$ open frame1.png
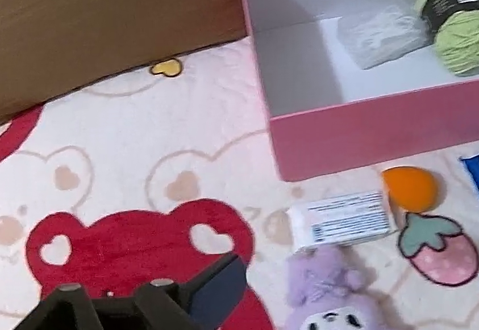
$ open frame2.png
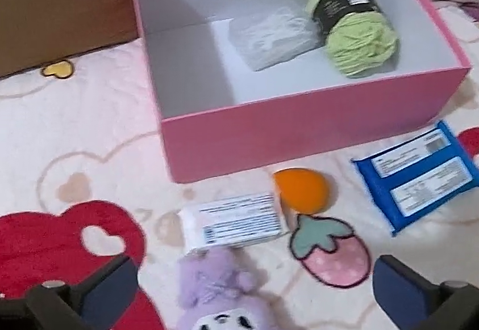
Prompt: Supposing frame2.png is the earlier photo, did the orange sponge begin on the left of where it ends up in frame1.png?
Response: yes

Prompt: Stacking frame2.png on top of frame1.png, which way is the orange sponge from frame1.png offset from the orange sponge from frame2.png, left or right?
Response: right

